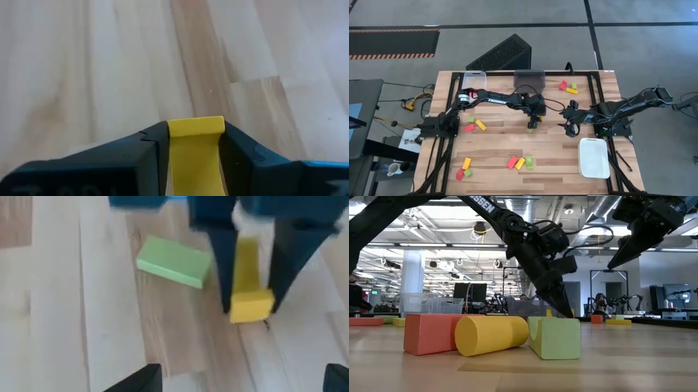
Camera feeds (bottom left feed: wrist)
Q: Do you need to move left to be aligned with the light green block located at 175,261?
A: Yes
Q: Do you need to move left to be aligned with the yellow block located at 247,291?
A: No
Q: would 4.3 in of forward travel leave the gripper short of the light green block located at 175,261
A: Yes
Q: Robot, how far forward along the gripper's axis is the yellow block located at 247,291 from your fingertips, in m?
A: 0.139 m
